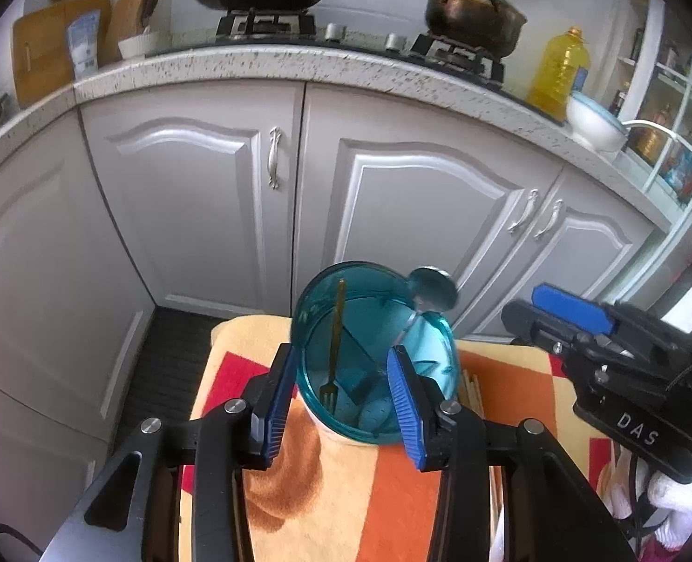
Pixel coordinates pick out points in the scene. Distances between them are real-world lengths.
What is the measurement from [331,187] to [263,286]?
322 millimetres

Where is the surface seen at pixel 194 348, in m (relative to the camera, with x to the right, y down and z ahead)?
(-0.444, 0.198, 0.745)

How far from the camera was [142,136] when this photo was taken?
1.159 feet

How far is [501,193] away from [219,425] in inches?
20.18

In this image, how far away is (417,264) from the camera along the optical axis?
0.58m

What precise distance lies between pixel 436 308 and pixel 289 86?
335 millimetres

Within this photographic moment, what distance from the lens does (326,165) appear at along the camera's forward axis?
41.9 centimetres

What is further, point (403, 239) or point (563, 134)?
point (403, 239)

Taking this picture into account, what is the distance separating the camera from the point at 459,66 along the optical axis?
0.46 m

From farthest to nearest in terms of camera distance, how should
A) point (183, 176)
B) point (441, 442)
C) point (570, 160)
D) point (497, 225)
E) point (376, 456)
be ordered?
point (497, 225), point (183, 176), point (570, 160), point (376, 456), point (441, 442)

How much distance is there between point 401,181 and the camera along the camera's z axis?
0.43 meters

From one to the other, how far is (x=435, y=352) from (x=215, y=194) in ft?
1.46

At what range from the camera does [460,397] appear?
0.29 metres

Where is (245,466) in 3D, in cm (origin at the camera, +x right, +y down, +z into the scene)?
(-2.8, 5.2, 6.4)

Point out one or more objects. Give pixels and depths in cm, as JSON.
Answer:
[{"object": "teal cup", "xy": [372, 354], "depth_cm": 22.6}, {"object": "striped orange towel", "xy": [325, 506], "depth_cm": 20.3}, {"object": "gold fork", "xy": [334, 349], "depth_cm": 21.5}, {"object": "metal spoon", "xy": [430, 288], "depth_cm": 19.6}]

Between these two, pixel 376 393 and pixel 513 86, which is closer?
pixel 376 393

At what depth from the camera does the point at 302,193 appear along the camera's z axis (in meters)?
0.46

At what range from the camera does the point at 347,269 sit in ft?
0.65
